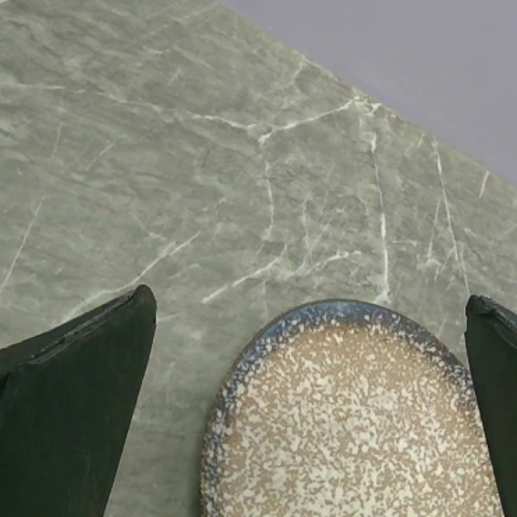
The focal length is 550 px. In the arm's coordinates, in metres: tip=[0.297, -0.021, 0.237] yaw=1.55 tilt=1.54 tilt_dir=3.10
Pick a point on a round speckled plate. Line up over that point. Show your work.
Round speckled plate: at (346, 460)
Going straight down, the gripper lands at: (98, 474)
Gap right in the image ≈ 0.161 m
Gap up in the image ≈ 0.033 m
Image right, in the arm's axes = (cos(yaw), sin(yaw)) = (cos(1.55), sin(1.55)) = (0.021, 1.000)
Image up, in the arm's axes = (-sin(yaw), cos(yaw)) = (-1.000, 0.021)
Move = gap right · image right + gap up · image up = 0.161 · (0.021, 1.000) + 0.033 · (-1.000, 0.021) = (-0.030, 0.162) m
New position = tip + move = (0.297, -0.021) + (-0.030, 0.162) = (0.267, 0.141) m
Distance to move = √((-0.030)² + 0.162²) = 0.165 m
Lined up already (within 0.02 m)? 0.165 ≥ 0.02, so no
